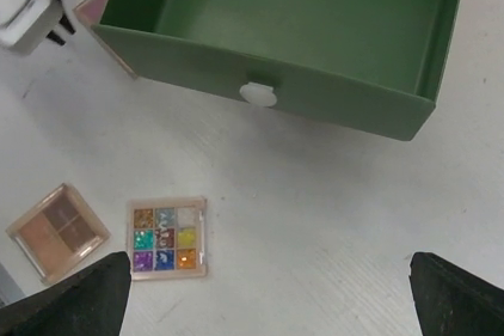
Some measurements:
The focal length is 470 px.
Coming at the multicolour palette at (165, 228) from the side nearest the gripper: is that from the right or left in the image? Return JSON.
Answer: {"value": "right"}
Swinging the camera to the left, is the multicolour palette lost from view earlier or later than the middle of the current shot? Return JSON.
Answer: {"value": "later"}
